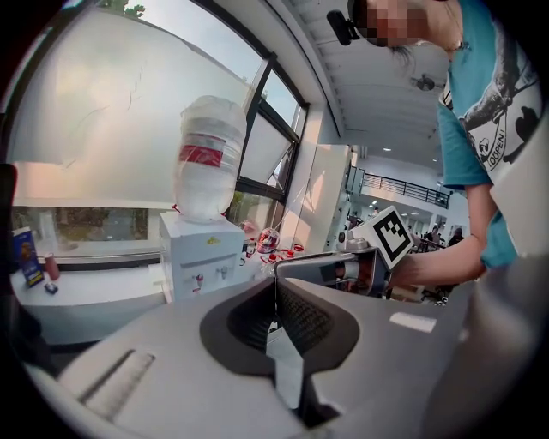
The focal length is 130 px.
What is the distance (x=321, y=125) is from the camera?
150.6 centimetres

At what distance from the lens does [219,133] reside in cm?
36.6

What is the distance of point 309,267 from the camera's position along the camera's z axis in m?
0.153

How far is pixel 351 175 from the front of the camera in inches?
70.81

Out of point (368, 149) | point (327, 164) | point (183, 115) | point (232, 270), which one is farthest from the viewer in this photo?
point (368, 149)

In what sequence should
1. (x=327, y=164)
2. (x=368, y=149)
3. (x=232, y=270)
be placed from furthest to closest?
1. (x=368, y=149)
2. (x=327, y=164)
3. (x=232, y=270)

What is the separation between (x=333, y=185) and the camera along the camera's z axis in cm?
142.7

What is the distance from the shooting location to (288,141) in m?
1.618

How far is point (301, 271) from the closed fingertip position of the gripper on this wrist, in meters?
0.052

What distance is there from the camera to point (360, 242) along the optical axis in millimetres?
156

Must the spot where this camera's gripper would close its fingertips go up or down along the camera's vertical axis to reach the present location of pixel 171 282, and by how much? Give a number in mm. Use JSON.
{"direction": "down", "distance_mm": 182}

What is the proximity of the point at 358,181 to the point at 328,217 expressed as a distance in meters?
0.911

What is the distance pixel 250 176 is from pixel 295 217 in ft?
2.515

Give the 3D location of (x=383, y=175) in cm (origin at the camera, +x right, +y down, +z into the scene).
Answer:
(524.8, -204.7, 518.9)

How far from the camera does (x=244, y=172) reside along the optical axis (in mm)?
1259

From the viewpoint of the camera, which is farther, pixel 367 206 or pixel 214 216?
pixel 367 206

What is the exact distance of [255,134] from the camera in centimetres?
117.3

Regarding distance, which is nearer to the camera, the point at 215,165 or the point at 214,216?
the point at 215,165

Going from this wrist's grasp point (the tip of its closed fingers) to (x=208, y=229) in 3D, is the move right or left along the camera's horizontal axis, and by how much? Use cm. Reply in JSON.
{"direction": "left", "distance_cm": 24.9}

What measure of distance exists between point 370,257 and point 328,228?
4.626ft

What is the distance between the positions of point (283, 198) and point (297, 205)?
0.214 m

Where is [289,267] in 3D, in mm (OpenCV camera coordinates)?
(16, 65, 158)

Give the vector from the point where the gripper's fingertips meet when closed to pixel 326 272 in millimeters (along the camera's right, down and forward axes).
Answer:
(55, 17, 40)

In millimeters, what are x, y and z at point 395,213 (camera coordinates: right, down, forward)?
(165, -4, 142)

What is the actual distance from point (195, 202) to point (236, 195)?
45.60 inches

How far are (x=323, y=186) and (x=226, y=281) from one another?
1412mm

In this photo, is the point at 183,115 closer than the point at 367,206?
Yes
